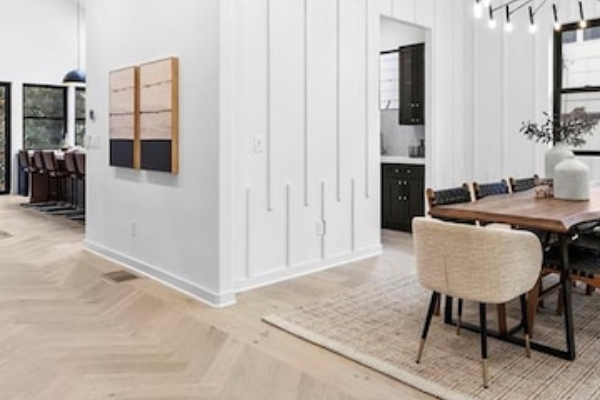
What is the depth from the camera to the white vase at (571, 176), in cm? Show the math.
Edges: (572, 156), (572, 200)
True size across the view ~ 28.3 cm
Size in the image = 200 - 156 = 44 px
Focal length ~ 510 px
Depth = focal length * true size / size in the image = 510 * 28.3 / 44 = 328.0 cm
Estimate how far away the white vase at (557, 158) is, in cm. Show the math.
Edges: (572, 149), (544, 177)
True size across the view ~ 27.1 cm
Size in the image = sqrt((572 - 544)**2 + (177 - 149)**2) = 40 px
Depth = focal length * true size / size in the image = 510 * 27.1 / 40 = 345.5 cm
